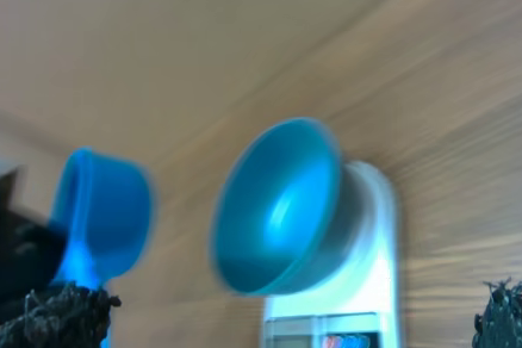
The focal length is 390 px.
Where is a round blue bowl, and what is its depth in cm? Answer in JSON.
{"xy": [286, 206], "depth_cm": 42.1}
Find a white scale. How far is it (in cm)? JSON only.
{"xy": [331, 337], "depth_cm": 33.4}
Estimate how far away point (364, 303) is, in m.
0.32
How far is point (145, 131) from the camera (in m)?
0.87
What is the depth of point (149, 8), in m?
0.59
